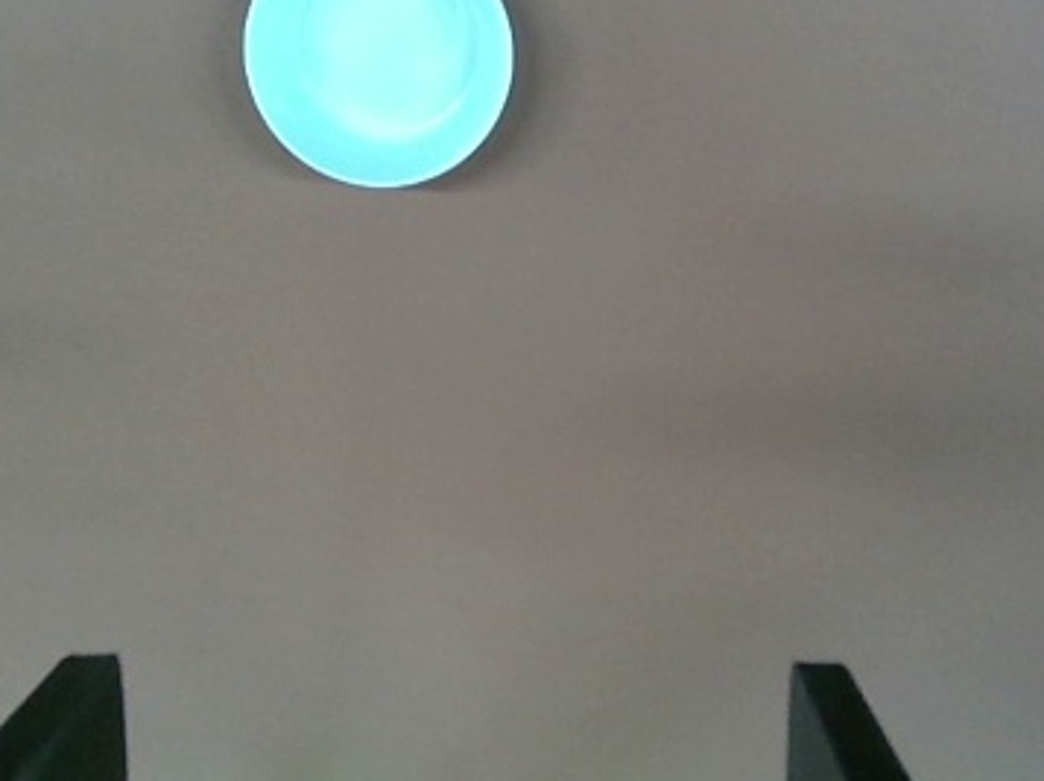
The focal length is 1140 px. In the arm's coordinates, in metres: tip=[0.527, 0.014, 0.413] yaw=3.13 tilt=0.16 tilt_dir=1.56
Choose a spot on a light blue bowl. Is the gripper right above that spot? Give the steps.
Light blue bowl: at (375, 36)
Spot straight below the gripper: (511, 169)
Offset right in the image ≈ -0.064 m
Offset up in the image ≈ 0.066 m
Image right, in the arm's axes = (cos(yaw), sin(yaw)) = (cos(3.13), sin(3.13)) = (-1.000, 0.012)
Image up, in the arm's axes = (-sin(yaw), cos(yaw)) = (-0.012, -1.000)
Move = offset right × image right + offset up × image up = -0.064 × (-1.000, 0.012) + 0.066 × (-0.012, -1.000) = (0.063, -0.067) m
New position = tip + move = (0.527, 0.014) + (0.063, -0.067) = (0.590, -0.053) m
Length of the move = √(0.063² + (-0.067)²) = 0.092 m
Lined up (within 0.02 m)? 0.092 ≥ 0.02, so no
